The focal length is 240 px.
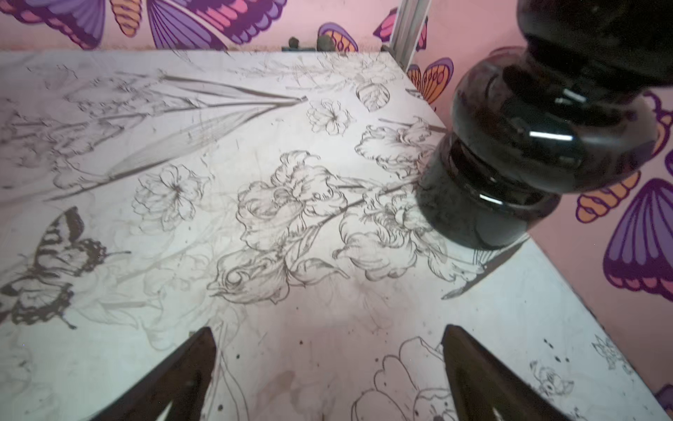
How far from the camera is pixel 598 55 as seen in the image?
9.6 centimetres

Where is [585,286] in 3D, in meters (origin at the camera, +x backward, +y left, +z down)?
(-0.221, -0.239, 0.069)

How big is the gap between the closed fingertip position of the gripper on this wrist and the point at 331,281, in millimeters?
71

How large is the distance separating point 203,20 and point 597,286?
54.4 cm

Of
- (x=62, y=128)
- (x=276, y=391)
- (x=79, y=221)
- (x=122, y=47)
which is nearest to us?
(x=276, y=391)

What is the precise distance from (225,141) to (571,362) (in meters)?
0.312

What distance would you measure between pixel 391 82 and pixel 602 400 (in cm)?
34.5

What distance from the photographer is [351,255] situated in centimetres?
17.9

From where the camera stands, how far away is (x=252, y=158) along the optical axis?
22.6 centimetres

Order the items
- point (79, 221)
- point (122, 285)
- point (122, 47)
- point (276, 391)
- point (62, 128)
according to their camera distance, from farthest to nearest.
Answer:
point (122, 47)
point (62, 128)
point (79, 221)
point (122, 285)
point (276, 391)

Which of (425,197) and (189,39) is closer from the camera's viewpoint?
(425,197)

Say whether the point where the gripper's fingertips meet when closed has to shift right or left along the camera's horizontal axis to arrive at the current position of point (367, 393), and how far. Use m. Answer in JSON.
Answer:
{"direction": "right", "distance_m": 0.020}

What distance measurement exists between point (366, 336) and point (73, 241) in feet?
0.683

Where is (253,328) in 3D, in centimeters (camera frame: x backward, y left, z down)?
(-14.5, 4.7, 7.0)

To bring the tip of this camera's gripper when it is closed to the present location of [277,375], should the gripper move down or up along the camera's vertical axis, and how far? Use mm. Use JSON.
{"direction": "down", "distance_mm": 38}

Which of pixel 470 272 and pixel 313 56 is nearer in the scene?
pixel 470 272

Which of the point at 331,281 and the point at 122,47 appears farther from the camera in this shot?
the point at 122,47

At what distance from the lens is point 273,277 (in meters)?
0.164

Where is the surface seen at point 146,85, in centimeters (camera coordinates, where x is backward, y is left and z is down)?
(-27.4, 21.3, -13.1)

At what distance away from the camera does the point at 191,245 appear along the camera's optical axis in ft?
0.558

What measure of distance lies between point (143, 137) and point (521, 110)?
0.299 m

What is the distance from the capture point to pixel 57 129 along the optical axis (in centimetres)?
22.0

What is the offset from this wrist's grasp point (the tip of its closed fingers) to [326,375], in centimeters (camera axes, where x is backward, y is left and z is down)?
(-4.0, 0.3, 4.0)

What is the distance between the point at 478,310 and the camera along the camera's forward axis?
0.165 meters

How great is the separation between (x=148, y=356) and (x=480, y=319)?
8.14 inches

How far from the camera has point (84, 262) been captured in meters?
0.156

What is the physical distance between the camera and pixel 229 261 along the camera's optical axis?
167 millimetres
